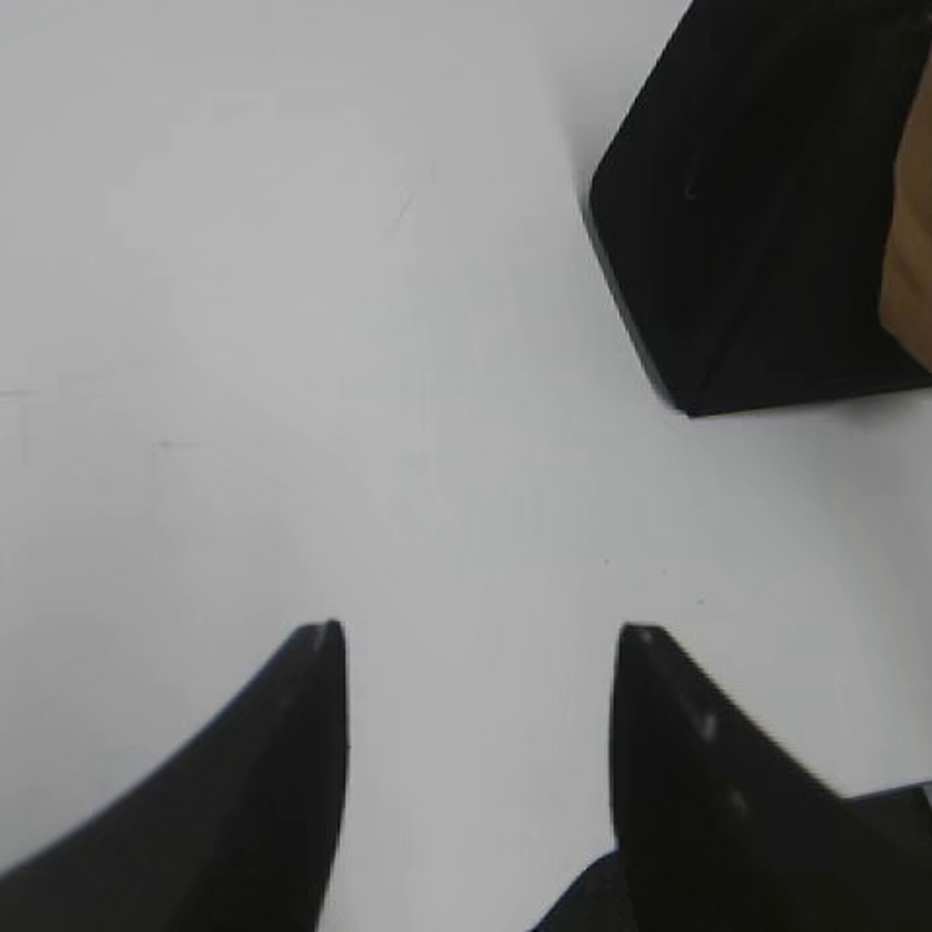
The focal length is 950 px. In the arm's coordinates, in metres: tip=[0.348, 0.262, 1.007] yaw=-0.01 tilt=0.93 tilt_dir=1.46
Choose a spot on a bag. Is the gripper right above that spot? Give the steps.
Bag: at (810, 214)
Spot straight below the gripper: (380, 912)
Gap right in the image ≈ 0.138 m
Gap up in the image ≈ 0.219 m
Image right, in the arm's axes = (cos(yaw), sin(yaw)) = (cos(-0.01), sin(-0.01)) = (1.000, -0.010)
Image up, in the arm's axes = (-sin(yaw), cos(yaw)) = (0.010, 1.000)
Move = gap right * image right + gap up * image up = 0.138 * (1.000, -0.010) + 0.219 * (0.010, 1.000) = (0.140, 0.218) m
Target = tip + move = (0.348, 0.262) + (0.140, 0.218) = (0.488, 0.480) m
Length of the move = sqrt(0.140^2 + 0.218^2) = 0.259 m
Lined up (within 0.02 m)? 0.259 >= 0.02, so no
